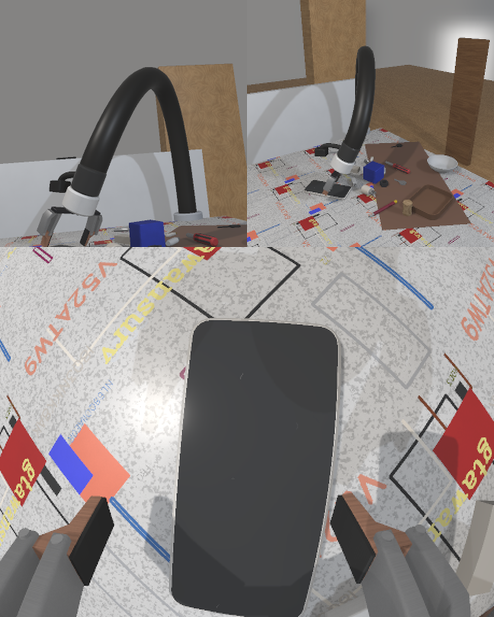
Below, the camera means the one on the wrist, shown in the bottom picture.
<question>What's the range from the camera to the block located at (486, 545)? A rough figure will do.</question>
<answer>0.10 m</answer>
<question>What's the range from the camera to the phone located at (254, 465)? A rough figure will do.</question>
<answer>0.11 m</answer>
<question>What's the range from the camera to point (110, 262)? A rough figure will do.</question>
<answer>0.13 m</answer>
